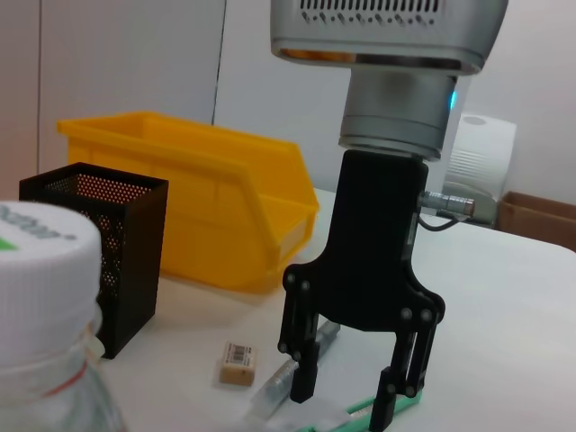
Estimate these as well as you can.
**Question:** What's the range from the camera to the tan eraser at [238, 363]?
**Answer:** 14.4 inches

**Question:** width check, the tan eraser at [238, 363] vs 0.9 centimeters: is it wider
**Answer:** yes

